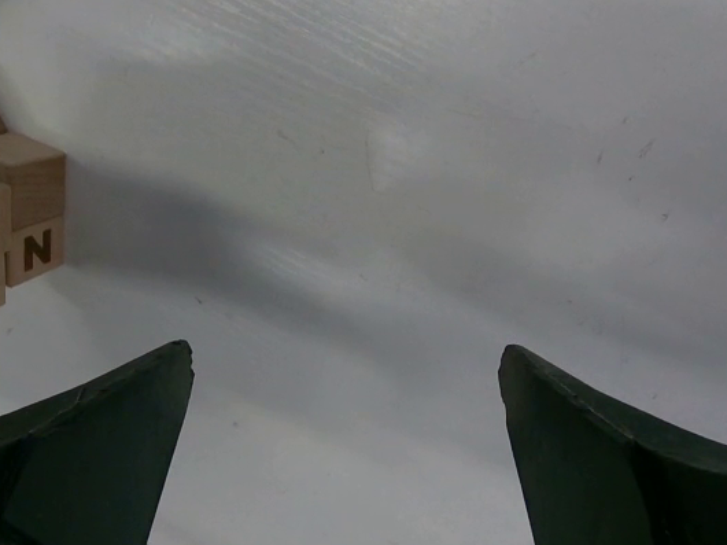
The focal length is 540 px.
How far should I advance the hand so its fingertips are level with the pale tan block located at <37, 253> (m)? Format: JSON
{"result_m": 0.090}
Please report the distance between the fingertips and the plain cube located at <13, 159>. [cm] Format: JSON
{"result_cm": 17.0}
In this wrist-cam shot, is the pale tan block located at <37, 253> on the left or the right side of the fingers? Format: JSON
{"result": "left"}
